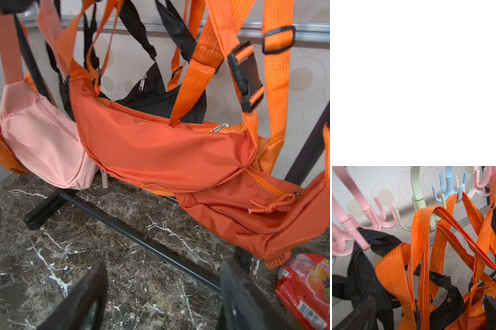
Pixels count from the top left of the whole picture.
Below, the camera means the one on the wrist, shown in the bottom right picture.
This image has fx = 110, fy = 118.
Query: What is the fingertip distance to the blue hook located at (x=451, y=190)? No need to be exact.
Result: It's 0.16 metres.
